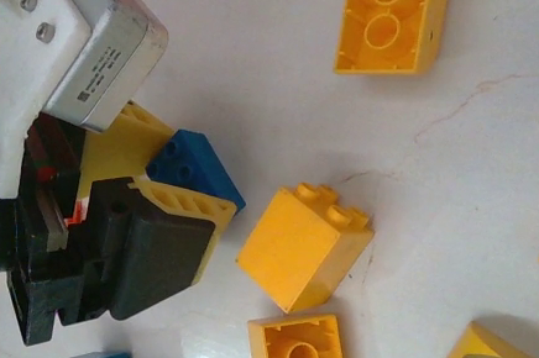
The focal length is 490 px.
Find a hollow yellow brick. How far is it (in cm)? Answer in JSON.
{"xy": [305, 242], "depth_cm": 18.0}
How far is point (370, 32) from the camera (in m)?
0.178
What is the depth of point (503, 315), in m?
0.165
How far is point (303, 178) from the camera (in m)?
0.218
